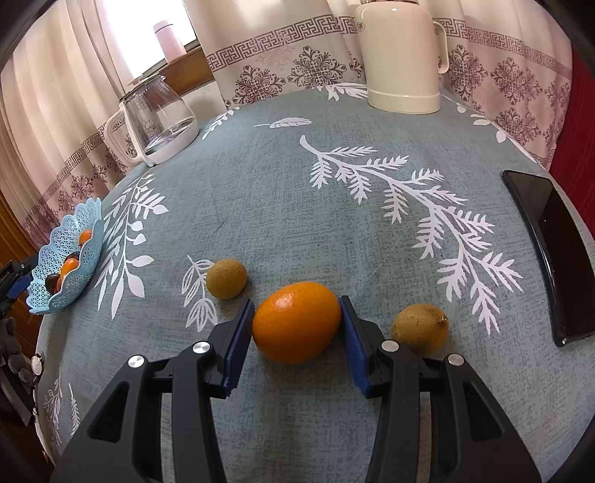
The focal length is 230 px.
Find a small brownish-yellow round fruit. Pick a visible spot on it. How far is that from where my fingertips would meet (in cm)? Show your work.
Where the fingertips would meet: pixel (297, 308), depth ≈ 12.9 cm
Small brownish-yellow round fruit: pixel (228, 275), depth ≈ 13.7 cm
Forward = object depth - fingertip depth = 13.7 - 12.9 = 0.8 cm
Right of the fingertips ≈ -4.3 cm
Down from the fingertips ≈ -1.7 cm
Distance = √(forward² + right² + down²) = √(0.8² + (-4.3)² + (-1.7)²) = 4.7 cm
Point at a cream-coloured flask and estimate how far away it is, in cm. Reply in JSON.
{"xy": [391, 69], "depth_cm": 23.0}
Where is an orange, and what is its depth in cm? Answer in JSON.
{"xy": [296, 322], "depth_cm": 9.5}
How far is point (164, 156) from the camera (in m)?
0.409
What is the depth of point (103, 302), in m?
0.181
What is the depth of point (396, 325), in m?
0.093
